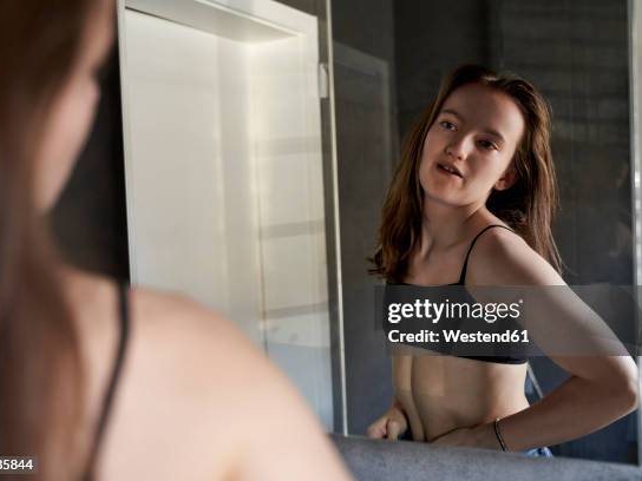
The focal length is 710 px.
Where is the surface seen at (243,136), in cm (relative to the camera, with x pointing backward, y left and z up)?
(-215, 23, 32)

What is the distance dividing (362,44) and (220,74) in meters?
0.49

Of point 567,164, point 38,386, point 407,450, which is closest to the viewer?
point 38,386

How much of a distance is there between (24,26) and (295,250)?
174 cm

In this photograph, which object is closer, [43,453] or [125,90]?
[43,453]

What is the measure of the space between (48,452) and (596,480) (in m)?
1.73

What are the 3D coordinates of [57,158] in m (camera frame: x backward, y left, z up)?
(-0.41, 0.15, 0.05)

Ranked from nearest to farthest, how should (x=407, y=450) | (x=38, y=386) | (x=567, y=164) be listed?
1. (x=38, y=386)
2. (x=567, y=164)
3. (x=407, y=450)

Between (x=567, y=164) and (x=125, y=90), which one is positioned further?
(x=125, y=90)

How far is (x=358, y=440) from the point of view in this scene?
6.96ft

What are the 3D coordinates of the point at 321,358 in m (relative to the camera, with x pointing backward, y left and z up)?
(-2.09, 0.00, -0.35)

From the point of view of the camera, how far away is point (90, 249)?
2335 mm

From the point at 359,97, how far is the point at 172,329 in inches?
61.8

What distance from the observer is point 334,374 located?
2075 millimetres

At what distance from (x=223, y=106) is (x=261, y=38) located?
236 millimetres

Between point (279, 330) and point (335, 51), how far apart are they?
33.4 inches

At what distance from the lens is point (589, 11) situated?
166 centimetres

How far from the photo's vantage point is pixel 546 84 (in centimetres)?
171

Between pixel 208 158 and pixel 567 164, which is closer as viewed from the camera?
pixel 567 164

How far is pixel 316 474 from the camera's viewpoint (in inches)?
18.5

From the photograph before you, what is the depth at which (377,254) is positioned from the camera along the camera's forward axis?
1968 millimetres

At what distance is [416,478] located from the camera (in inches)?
80.3

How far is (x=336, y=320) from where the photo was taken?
6.74ft
